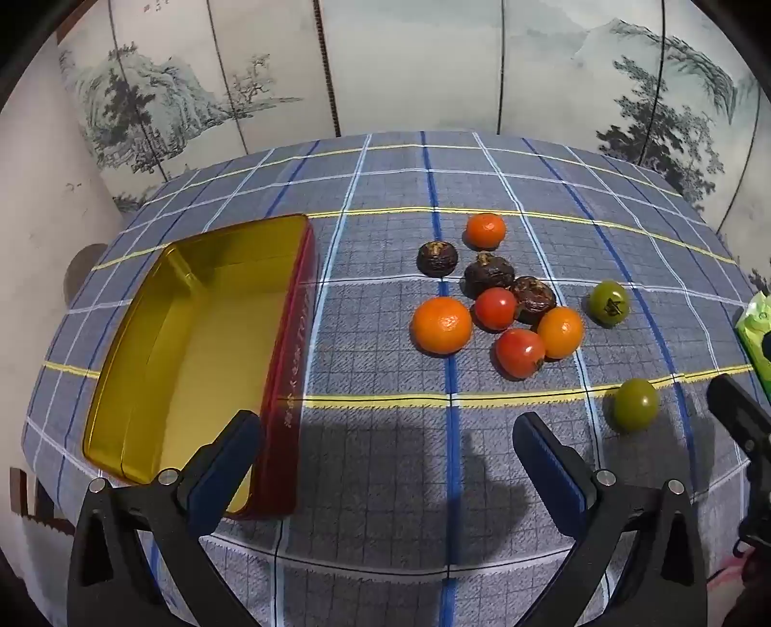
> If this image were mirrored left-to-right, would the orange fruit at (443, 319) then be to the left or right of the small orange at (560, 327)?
Right
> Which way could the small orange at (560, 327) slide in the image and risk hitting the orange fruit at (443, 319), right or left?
Left
